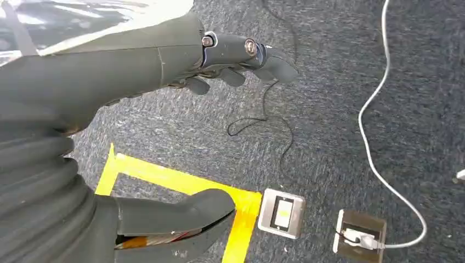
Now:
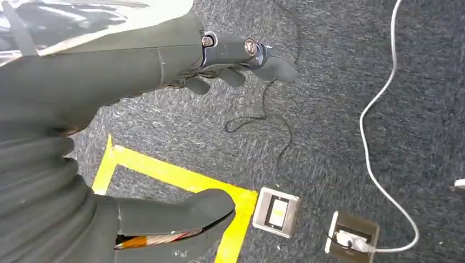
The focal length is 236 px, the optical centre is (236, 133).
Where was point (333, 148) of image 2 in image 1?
[334, 147]
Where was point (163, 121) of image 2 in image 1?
[165, 128]
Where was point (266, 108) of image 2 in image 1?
[266, 111]
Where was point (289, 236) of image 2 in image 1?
[296, 237]
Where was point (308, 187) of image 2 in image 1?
[312, 186]
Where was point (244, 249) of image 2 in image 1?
[250, 253]
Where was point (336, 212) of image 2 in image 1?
[342, 210]
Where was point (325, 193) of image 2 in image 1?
[329, 192]
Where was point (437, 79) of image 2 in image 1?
[429, 76]
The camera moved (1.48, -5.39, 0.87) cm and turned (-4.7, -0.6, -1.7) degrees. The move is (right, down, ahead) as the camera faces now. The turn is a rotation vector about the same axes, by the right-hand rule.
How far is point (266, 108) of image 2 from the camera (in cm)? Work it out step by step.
In image 1: (266, 111)
Lens distortion: small
With the camera's turn undone = (266, 111) rotated by (4.7, 0.6, 1.7) degrees = (270, 92)
Disparity in y = 92 - 108 = -16 px
Pixels from centre = 92 - 133 = -41 px
Depth = (focal length * move down - pixels from centre * move ahead) / disparity = (236 * (-5.39) - (-41) * 0.87) / (-16) = (-1272.04 - (-35.67)) / (-16) = -1236.37 / (-16) = 77.3 cm
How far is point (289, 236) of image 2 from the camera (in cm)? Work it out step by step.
In image 1: (296, 237)
Lens distortion: small
With the camera's turn undone = (296, 237) rotated by (4.7, 0.6, 1.7) degrees = (294, 217)
Disparity in y = 217 - 236 = -19 px
Pixels from centre = 217 - 133 = 84 px
Depth = (focal length * move down - pixels from centre * move ahead) / disparity = (236 * (-5.39) - 84 * 0.87) / (-19) = (-1272.04 - 73.08) / (-19) = -1345.12 / (-19) = 70.8 cm
